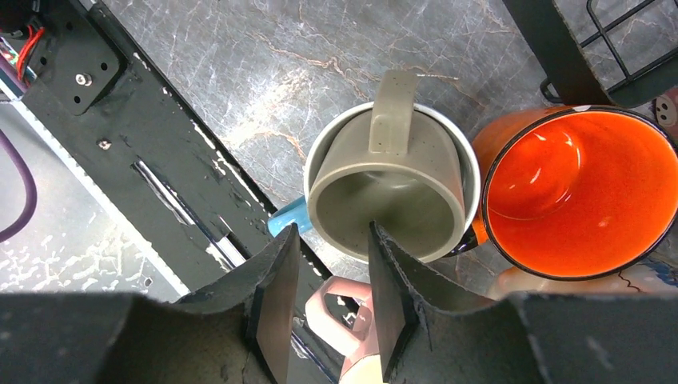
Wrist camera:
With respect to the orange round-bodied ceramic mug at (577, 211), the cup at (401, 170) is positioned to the left in the frame.
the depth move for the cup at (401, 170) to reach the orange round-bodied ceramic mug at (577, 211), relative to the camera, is farther
